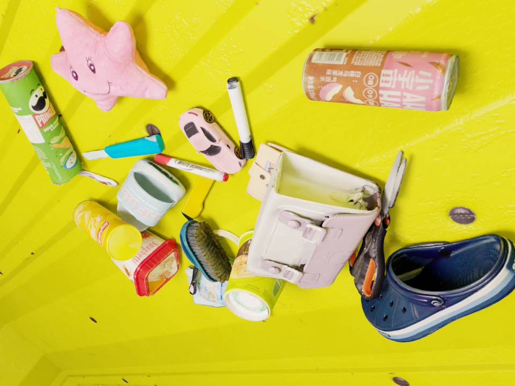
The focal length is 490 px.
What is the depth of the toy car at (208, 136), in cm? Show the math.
Edge pixels: (187, 110), (235, 173)
True size across the line of sight: about 11.9 cm
Size in the image = sqrt((235 - 187)^2 + (173 - 110)^2) = 79 px
Distance from the camera = focal length * true size / size in the image = 490 * 11.9 / 79 = 73.8 cm
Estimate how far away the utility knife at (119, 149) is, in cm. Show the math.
Edge pixels: (86, 159), (163, 141)
True size across the line of sight: about 14.3 cm
Size in the image = sqrt((163 - 86)^2 + (159 - 141)^2) = 79 px
Distance from the camera = focal length * true size / size in the image = 490 * 14.3 / 79 = 88.7 cm
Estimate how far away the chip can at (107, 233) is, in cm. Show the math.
Edge pixels: (79, 202), (136, 254)
True size across the line of sight: about 15.5 cm
Size in the image = sqrt((136 - 79)^2 + (254 - 202)^2) = 77 px
Distance from the camera = focal length * true size / size in the image = 490 * 15.5 / 77 = 98.6 cm
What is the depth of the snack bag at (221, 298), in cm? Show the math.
Edge pixels: (187, 280), (269, 316)
True size across the line of sight: about 18.8 cm
Size in the image = sqrt((269 - 187)^2 + (316 - 280)^2) = 90 px
Distance from the camera = focal length * true size / size in the image = 490 * 18.8 / 90 = 102.4 cm
